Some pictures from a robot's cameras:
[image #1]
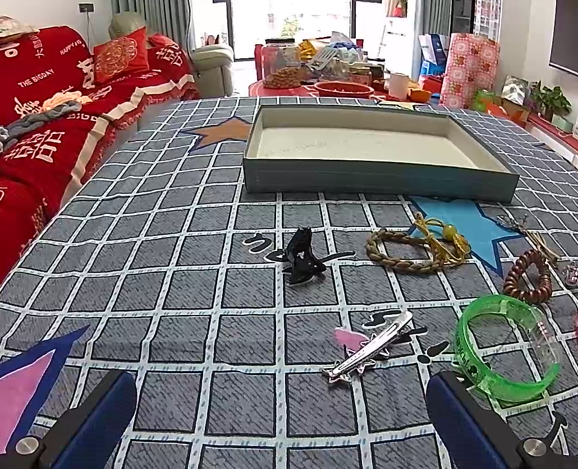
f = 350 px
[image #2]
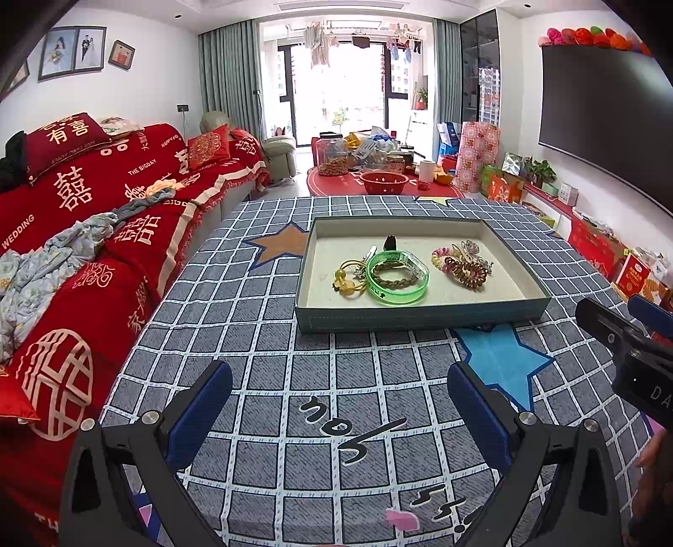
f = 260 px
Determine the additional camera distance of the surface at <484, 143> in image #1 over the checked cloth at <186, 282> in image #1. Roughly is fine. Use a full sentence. The surface at <484, 143> in image #1 sits deeper in the scene than the checked cloth at <186, 282> in image #1, by 6 in.
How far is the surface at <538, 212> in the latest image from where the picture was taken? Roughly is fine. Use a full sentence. From where the picture was taken, the surface at <538, 212> in the latest image is about 61 in away.
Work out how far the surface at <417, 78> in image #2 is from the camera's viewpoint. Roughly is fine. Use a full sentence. The camera is separated from the surface at <417, 78> in image #2 by 126 in.
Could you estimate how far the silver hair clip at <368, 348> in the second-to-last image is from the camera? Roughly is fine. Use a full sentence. Measured from the camera, the silver hair clip at <368, 348> in the second-to-last image is 7 in away.
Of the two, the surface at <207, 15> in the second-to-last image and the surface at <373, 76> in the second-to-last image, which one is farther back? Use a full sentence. Of the surface at <207, 15> in the second-to-last image and the surface at <373, 76> in the second-to-last image, the more distant from the viewpoint is the surface at <207, 15> in the second-to-last image.
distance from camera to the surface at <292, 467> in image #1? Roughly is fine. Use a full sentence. Relative to the camera, the surface at <292, 467> in image #1 sits at a depth of 5 in.
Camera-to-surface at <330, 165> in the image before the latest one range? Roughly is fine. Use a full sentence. From the lens, the surface at <330, 165> in the image before the latest one is about 12 in away.
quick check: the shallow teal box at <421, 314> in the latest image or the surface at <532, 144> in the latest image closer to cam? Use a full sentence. When the shallow teal box at <421, 314> in the latest image and the surface at <532, 144> in the latest image are compared by distance to the camera, the closer is the shallow teal box at <421, 314> in the latest image.
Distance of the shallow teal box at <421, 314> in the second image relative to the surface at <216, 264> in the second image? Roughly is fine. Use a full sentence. As the crow flies, the surface at <216, 264> in the second image to the shallow teal box at <421, 314> in the second image is 12 in.
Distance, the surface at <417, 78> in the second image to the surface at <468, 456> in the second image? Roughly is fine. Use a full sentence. The segment joining the surface at <417, 78> in the second image and the surface at <468, 456> in the second image has a length of 195 in.
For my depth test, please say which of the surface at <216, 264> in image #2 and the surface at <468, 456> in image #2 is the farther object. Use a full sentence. Of the surface at <216, 264> in image #2 and the surface at <468, 456> in image #2, the one with the larger depth is the surface at <216, 264> in image #2.
